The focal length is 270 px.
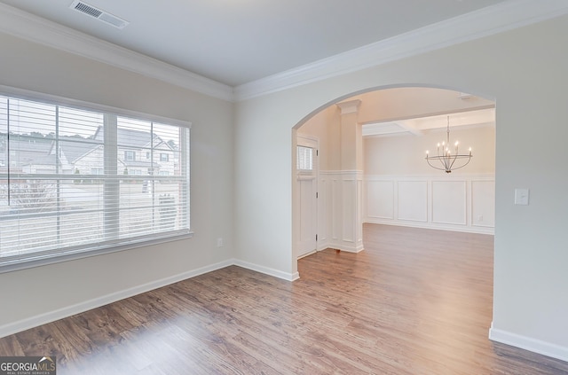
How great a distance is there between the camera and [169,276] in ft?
11.5

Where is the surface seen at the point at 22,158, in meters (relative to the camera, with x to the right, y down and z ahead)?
(-2.34, -0.26, 2.38)

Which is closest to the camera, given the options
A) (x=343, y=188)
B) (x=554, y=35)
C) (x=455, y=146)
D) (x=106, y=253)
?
(x=554, y=35)

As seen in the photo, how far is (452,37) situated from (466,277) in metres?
3.11

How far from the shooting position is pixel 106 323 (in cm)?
252

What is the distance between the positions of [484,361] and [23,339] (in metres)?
3.72

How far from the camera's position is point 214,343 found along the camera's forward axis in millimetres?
2229

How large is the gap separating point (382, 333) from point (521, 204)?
1595mm

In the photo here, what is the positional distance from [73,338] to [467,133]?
8754mm

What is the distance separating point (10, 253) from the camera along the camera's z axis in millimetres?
2322

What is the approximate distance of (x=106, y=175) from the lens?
290cm

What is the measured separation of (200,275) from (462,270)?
12.8 ft

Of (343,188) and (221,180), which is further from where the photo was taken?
(343,188)

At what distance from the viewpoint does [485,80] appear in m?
2.31

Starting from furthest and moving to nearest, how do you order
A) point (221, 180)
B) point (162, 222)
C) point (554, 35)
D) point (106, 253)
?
point (221, 180)
point (162, 222)
point (106, 253)
point (554, 35)

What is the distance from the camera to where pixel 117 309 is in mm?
2777

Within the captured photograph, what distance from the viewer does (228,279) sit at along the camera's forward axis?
3.65 meters

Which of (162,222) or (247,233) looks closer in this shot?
(162,222)

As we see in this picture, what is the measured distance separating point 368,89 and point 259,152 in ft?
5.73

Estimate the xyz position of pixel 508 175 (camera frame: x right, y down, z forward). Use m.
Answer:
(1.88, -0.10, 2.23)

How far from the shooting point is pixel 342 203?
5234 millimetres

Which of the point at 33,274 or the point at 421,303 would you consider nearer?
the point at 33,274

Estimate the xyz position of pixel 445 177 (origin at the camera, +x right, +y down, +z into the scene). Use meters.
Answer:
(4.49, -0.27, 7.39)
